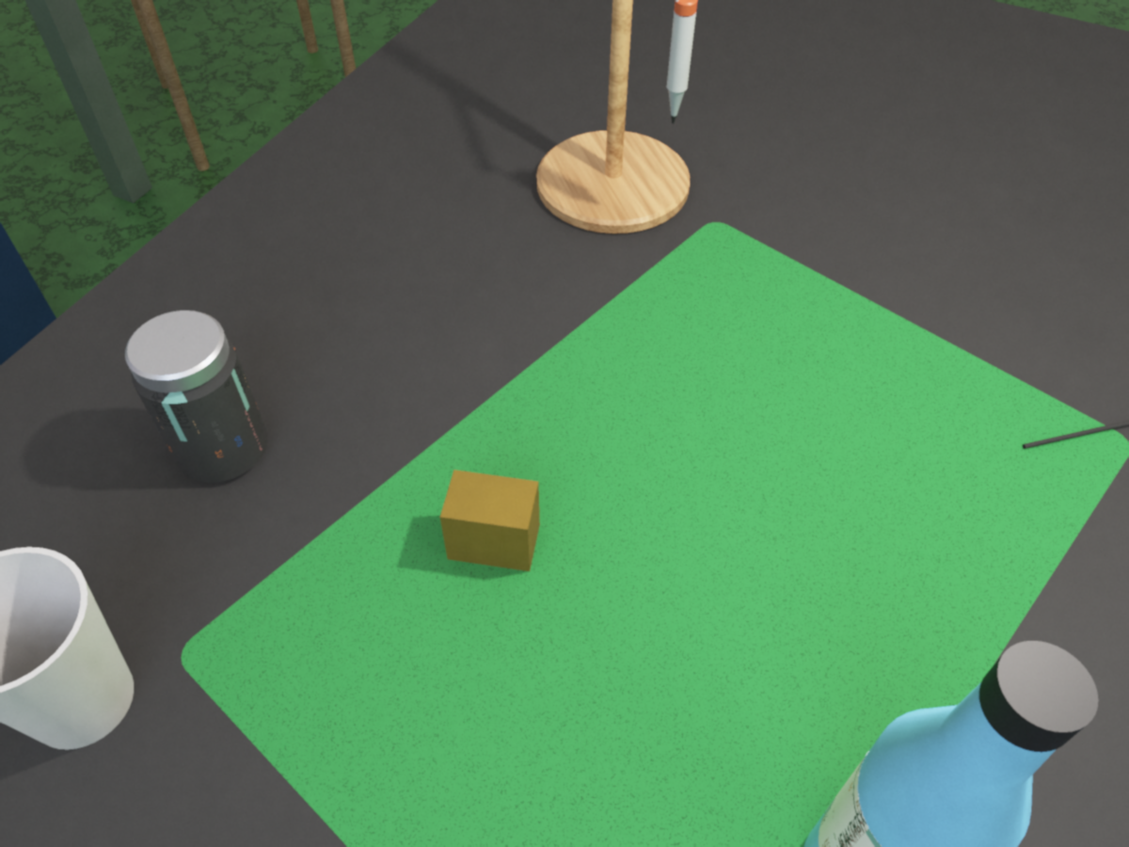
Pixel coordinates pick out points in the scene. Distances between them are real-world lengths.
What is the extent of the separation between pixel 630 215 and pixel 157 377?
400mm

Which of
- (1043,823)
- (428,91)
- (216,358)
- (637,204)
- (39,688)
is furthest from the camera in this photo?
(428,91)

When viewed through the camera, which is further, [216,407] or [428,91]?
[428,91]

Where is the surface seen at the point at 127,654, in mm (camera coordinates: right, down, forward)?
(-254, 134, 546)

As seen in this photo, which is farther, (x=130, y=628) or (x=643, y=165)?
(x=643, y=165)

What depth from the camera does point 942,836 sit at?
34.3 cm

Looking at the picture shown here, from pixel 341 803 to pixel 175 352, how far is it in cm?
27.2

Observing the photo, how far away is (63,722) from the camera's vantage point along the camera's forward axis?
0.48m

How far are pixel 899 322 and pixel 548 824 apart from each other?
0.45 m

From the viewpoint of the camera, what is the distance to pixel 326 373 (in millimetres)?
684

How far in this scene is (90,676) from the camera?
47.2cm

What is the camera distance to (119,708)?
1.683ft

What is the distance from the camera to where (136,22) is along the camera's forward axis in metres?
2.58

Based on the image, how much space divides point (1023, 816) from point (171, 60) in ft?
6.88

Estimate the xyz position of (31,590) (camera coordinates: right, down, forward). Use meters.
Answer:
(-0.280, 0.088, 0.494)

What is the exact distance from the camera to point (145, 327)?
1.850 ft

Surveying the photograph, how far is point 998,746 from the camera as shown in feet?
1.00
